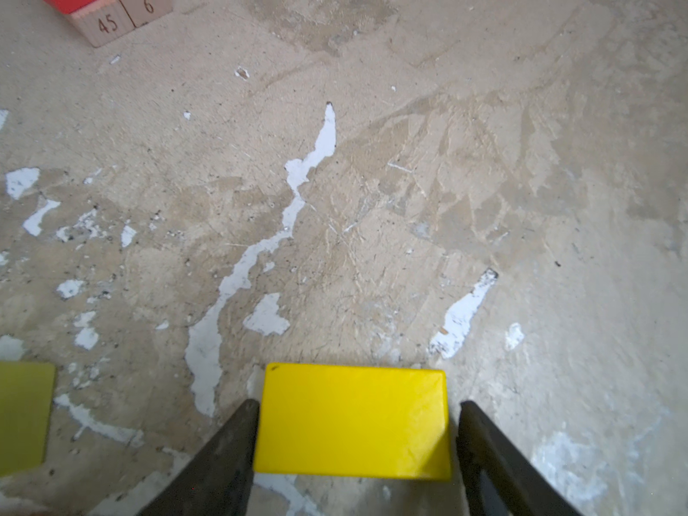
<question>How much length does the yellow block @ (348, 422) have?</question>
<answer>0.057 meters</answer>
<question>What is the distance between the camera and the yellow block @ (348, 422)?</question>
<answer>0.088 meters</answer>
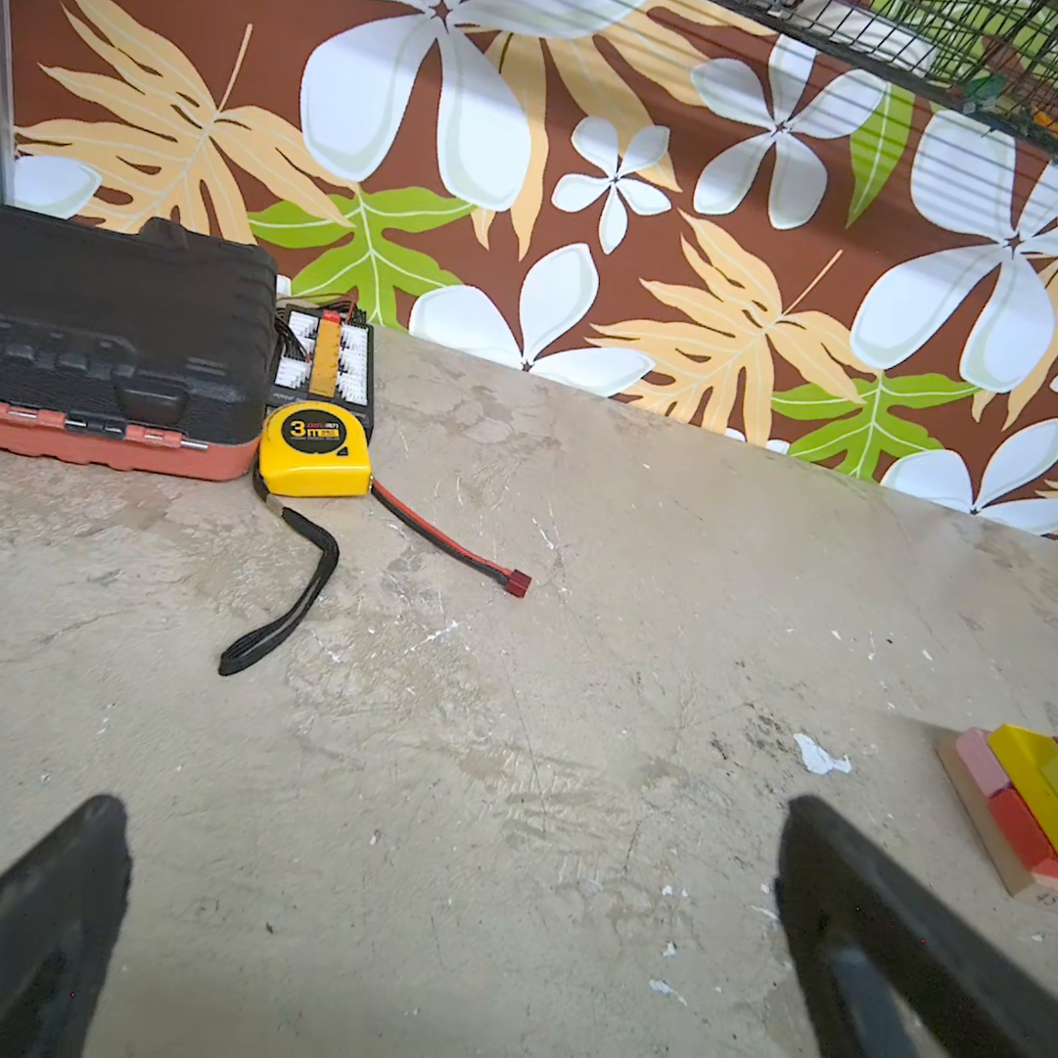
<question>What is the distance between the camera and the tape measure @ (316, 460)?</question>
<answer>0.345 meters</answer>
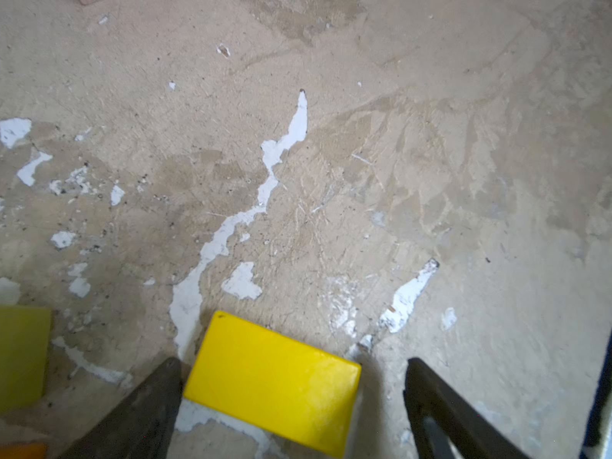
<question>What is the distance between the camera and the yellow block @ (268, 380)?</question>
<answer>0.093 meters</answer>
